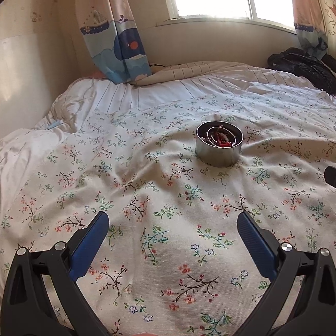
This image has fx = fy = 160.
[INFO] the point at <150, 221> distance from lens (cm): 20.4
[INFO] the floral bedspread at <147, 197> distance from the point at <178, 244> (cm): 9.8
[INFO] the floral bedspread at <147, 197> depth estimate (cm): 24.7
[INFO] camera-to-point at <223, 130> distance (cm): 33.1
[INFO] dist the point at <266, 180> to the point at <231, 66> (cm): 86.7
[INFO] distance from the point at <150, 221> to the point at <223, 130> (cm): 24.7
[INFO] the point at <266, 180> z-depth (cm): 24.1
